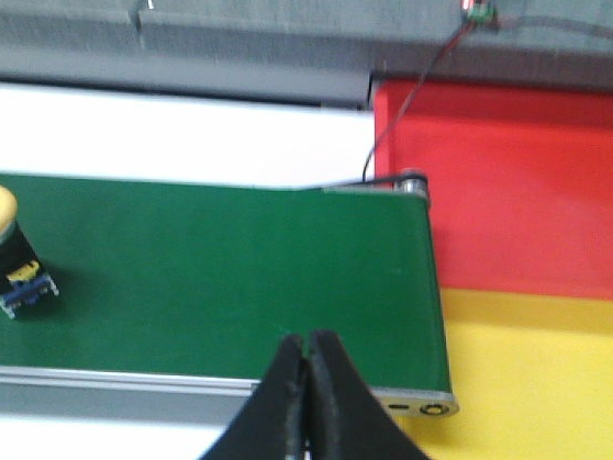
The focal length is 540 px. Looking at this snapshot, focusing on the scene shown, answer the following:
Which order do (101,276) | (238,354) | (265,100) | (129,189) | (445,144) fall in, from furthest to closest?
(265,100), (445,144), (129,189), (101,276), (238,354)

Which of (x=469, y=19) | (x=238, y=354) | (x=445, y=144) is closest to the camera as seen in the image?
(x=238, y=354)

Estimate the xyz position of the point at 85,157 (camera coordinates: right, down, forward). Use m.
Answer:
(-0.205, -0.067, 0.504)

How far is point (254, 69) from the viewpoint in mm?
533

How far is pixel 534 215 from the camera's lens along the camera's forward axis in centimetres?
47.0

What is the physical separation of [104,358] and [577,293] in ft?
1.022

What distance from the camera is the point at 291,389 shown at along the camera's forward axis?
8.8 centimetres

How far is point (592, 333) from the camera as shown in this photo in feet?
1.291

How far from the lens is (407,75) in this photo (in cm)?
51.1

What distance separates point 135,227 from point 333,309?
14.2 centimetres

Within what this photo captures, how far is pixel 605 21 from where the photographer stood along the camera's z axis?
514mm

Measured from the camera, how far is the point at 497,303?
15.29 inches

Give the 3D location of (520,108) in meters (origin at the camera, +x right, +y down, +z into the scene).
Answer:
(0.210, -0.120, 0.534)

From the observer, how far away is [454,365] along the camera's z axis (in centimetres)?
37.7

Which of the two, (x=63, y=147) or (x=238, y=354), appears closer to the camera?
(x=238, y=354)

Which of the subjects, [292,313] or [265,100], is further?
[265,100]

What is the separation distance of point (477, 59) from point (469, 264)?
192 mm

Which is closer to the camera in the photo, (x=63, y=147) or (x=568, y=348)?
(x=568, y=348)

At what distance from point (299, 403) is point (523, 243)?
15.97 inches

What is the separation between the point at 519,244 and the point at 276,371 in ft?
1.301

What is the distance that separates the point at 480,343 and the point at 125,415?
246 mm

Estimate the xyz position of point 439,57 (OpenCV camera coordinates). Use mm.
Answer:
(121, -156, 491)

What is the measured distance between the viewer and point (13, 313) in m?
0.315
